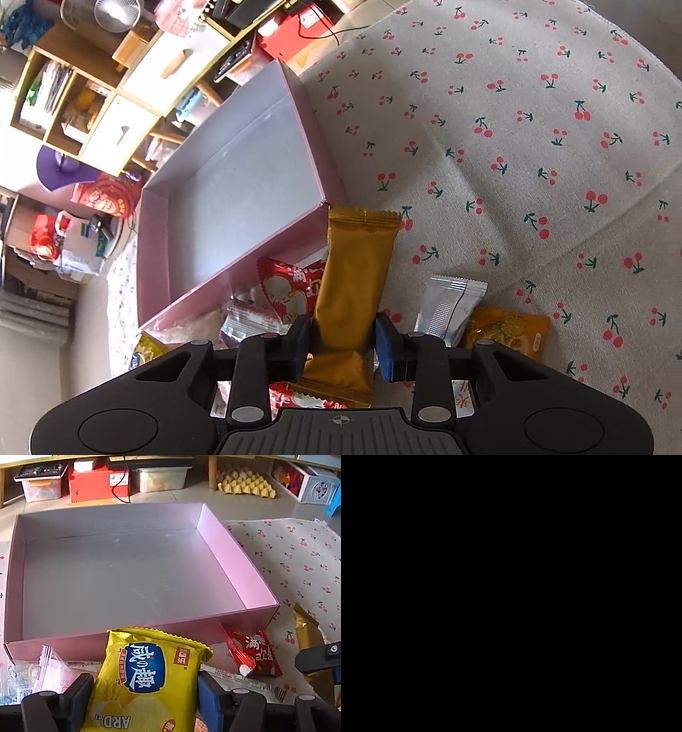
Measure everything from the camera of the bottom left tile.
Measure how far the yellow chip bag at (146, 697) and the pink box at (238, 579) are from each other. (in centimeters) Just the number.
25
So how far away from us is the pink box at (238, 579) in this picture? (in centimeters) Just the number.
35
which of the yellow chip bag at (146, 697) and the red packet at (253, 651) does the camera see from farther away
red packet
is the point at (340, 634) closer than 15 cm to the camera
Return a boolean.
False
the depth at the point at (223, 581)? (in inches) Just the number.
14
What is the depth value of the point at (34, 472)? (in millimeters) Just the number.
943
